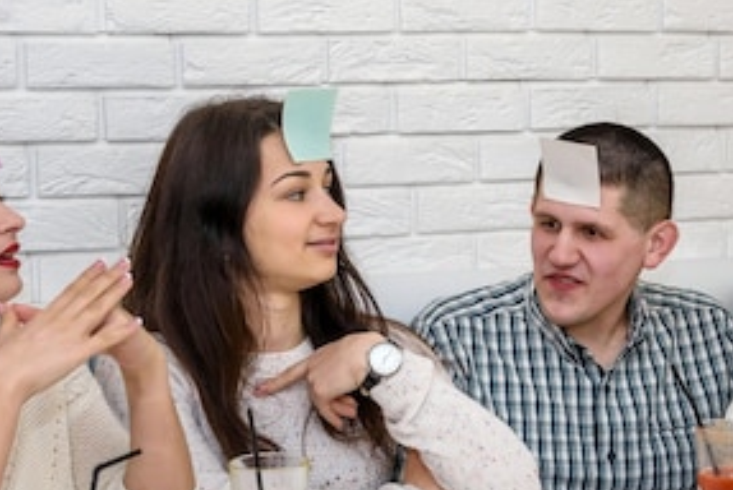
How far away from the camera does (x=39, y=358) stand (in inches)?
66.2

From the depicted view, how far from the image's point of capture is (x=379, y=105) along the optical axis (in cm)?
294

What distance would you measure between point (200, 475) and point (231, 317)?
0.27 m

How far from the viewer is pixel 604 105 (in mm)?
3124

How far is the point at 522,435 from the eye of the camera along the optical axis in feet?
8.39

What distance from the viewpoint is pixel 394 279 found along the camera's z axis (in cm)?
275

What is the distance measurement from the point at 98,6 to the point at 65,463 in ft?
3.24

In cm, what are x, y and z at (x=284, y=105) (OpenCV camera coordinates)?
(-11, -19, 231)

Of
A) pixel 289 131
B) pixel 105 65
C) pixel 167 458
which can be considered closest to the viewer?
pixel 167 458

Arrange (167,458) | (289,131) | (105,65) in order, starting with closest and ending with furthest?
(167,458) < (289,131) < (105,65)

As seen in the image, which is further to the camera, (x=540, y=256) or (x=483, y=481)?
(x=540, y=256)

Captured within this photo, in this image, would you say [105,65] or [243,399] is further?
[105,65]

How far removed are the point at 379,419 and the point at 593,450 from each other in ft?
1.37

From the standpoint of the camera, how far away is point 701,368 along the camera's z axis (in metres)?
2.71

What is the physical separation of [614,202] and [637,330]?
24cm

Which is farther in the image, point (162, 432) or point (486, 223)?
point (486, 223)

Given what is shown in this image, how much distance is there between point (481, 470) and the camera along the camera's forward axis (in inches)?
85.9

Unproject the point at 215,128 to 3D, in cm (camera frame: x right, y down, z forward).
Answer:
(-22, -17, 237)

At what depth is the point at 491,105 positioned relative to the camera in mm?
3020

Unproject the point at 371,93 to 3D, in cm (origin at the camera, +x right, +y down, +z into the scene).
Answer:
(1, -27, 293)

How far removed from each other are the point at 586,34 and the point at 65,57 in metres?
0.99

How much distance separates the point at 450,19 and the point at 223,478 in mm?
1167

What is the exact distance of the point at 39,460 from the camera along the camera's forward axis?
1952 millimetres
